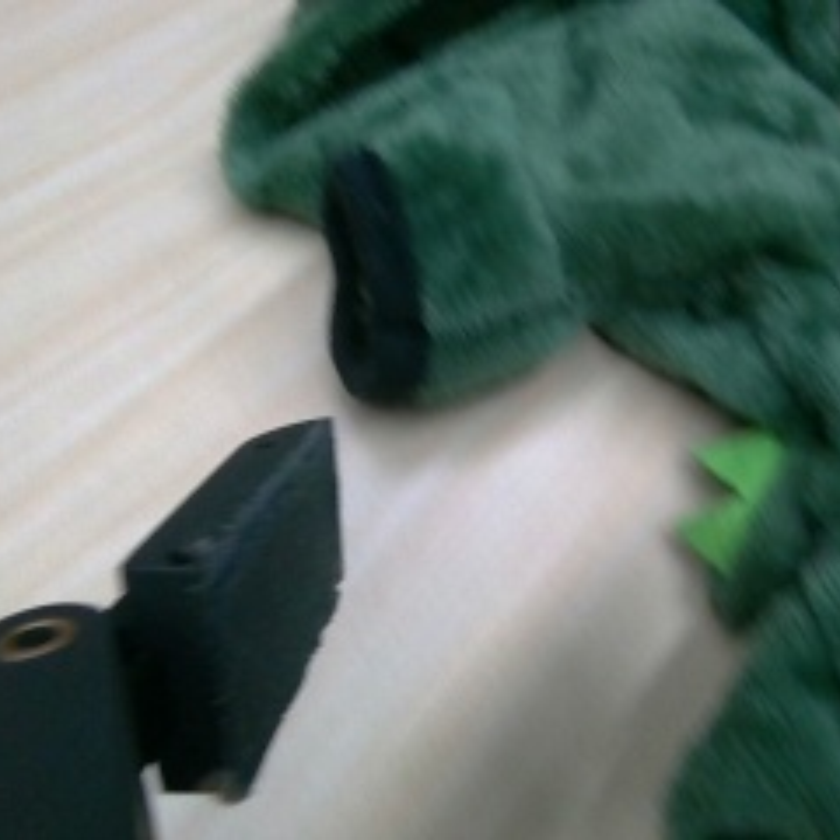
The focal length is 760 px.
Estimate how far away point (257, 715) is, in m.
0.072
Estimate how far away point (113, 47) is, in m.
0.233
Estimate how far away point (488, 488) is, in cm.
16.4
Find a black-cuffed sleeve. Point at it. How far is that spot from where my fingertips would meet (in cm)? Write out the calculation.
Where the fingertips would meet: at (600, 470), depth ≈ 11.4 cm
Black-cuffed sleeve: at (379, 278), depth ≈ 14.4 cm
Ahead = object depth − fingertip depth = 14.4 − 11.4 = 3.0 cm
Right of the fingertips ≈ -3.9 cm
Down from the fingertips ≈ -3.5 cm
Distance = √(ahead² + right² + down²) = √(3.0² + (-3.9)² + (-3.5)²) = 6.0 cm
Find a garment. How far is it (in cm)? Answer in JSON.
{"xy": [775, 225], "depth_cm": 16.1}
